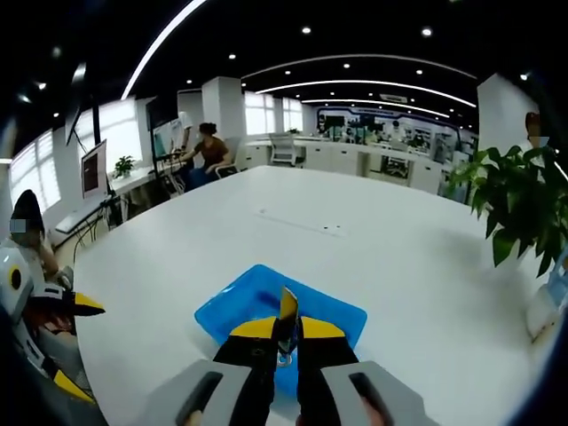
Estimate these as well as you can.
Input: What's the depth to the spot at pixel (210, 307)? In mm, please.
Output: ~200 millimeters
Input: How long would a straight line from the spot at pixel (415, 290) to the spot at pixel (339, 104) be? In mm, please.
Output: ~5834 millimeters
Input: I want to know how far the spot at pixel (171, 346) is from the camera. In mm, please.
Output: ~182 millimeters
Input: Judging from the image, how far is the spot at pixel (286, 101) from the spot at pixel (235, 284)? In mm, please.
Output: ~6093 millimeters
